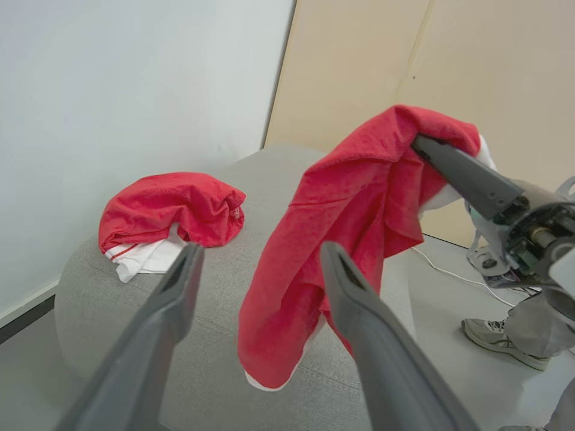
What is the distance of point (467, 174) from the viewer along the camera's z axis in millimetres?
183

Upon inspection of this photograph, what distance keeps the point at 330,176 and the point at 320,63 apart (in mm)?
1462

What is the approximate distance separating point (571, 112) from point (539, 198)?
5.100 feet

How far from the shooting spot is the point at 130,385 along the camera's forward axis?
0.05 meters

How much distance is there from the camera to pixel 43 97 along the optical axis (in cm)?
47.7

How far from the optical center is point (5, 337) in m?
0.52

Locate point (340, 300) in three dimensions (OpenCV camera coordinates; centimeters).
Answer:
(1.5, 2.5, 8.6)

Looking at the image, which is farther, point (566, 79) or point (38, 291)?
point (566, 79)

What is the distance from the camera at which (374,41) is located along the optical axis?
136.2 centimetres

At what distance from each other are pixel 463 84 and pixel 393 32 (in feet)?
1.24

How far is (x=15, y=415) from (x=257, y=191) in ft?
2.04

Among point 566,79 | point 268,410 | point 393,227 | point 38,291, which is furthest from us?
point 566,79

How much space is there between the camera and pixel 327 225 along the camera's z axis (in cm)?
19.0

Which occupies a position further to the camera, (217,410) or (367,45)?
(367,45)

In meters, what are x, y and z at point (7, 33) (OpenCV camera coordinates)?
(-0.430, -0.285, 0.393)

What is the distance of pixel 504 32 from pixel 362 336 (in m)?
1.63

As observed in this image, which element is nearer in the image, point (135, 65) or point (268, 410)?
point (268, 410)

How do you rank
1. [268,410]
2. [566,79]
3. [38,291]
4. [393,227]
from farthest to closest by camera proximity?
[566,79] > [38,291] > [268,410] > [393,227]

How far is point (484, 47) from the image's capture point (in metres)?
1.27

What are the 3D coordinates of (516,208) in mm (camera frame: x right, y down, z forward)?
(130, -4, 177)

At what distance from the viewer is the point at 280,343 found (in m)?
0.23

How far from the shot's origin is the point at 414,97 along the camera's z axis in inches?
55.16

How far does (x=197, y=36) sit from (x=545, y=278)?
961 mm
